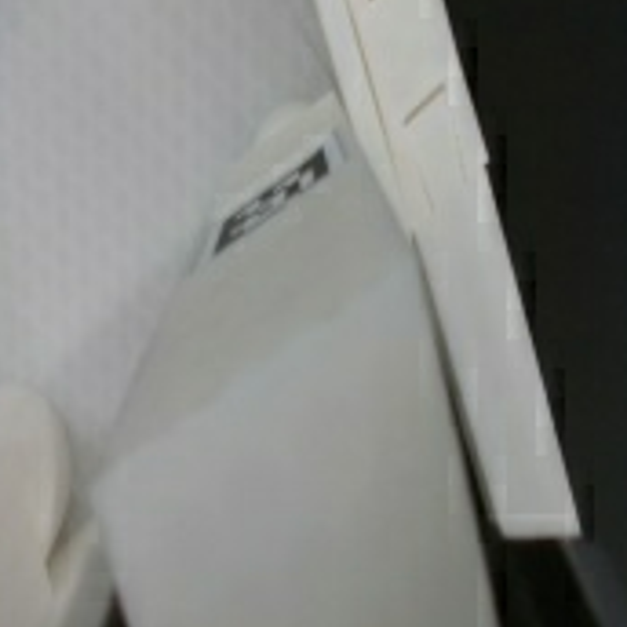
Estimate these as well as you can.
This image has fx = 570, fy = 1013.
Query: How far apart are point x=322, y=52 and point x=173, y=52 in real space, point to point?
Result: distance from point x=322, y=52 to point x=173, y=52 is roughly 43 mm
Query: How far away does point x=621, y=238 sit from the point where this was shot?
Result: From where the picture was taken, point x=621, y=238 is about 182 mm away.
Query: Determine the distance from point x=621, y=238 to point x=129, y=52.
Result: Taking depth into account, point x=621, y=238 and point x=129, y=52 are 153 mm apart.
Query: Point x=34, y=60: more than 110 mm from the lens or not?
Result: yes
Query: Tell me the distance between the camera and point x=173, y=52.
Result: The camera is separated from point x=173, y=52 by 165 mm.
Query: Can you measure point x=504, y=446 to point x=34, y=60?
Result: The vector from point x=504, y=446 to point x=34, y=60 has a length of 146 mm.
